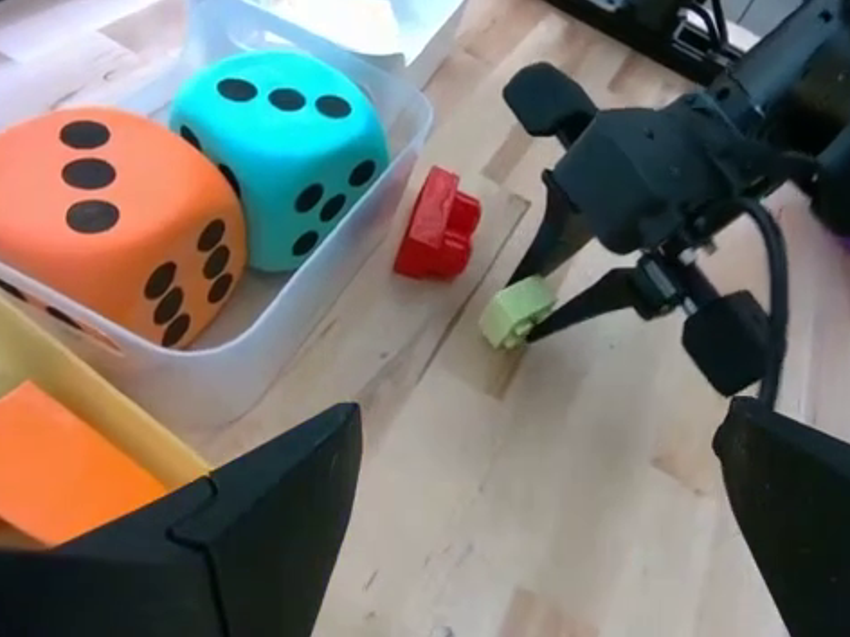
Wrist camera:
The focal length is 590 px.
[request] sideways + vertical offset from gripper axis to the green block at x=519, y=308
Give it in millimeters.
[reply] 7 mm to the right and 45 mm down
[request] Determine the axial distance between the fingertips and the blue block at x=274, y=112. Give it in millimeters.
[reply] 186 mm
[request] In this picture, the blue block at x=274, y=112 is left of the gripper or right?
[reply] left
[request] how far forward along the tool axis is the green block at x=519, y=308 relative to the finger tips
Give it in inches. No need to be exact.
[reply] 8 in
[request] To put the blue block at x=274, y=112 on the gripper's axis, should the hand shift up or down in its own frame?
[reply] up
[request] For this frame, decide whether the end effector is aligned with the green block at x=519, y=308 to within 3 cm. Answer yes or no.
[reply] no
